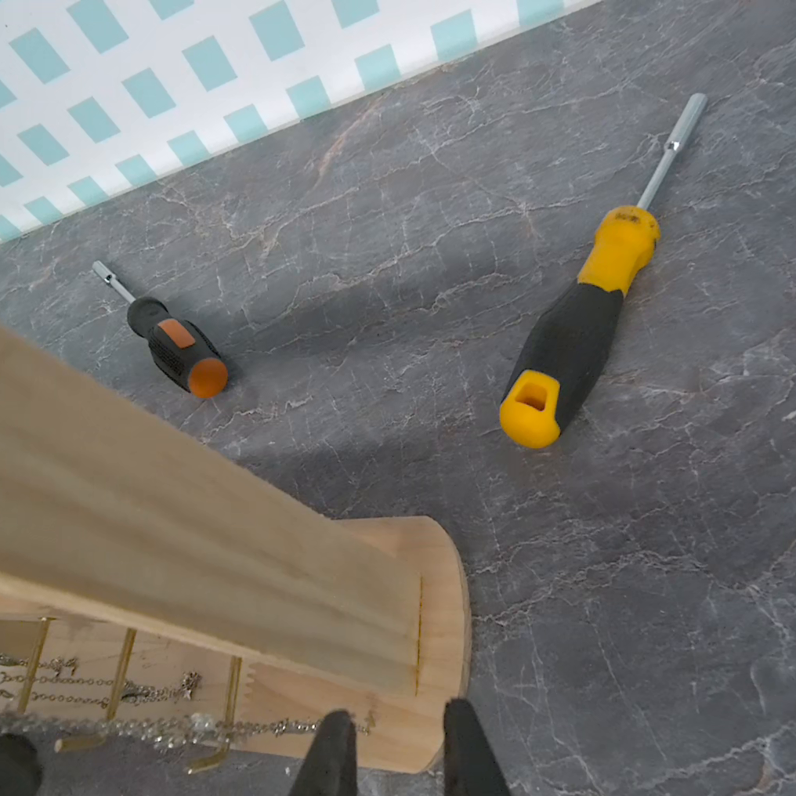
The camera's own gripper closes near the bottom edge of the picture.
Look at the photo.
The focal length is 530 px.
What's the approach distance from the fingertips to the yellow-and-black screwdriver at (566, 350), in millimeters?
148 millimeters.

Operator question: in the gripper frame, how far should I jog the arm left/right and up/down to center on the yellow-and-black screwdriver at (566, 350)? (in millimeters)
Right 68 millimeters / up 28 millimeters.

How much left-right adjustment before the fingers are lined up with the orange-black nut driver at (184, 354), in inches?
Left 4.8 inches.

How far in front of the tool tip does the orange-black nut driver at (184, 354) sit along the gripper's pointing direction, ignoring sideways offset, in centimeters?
22.8 centimeters.

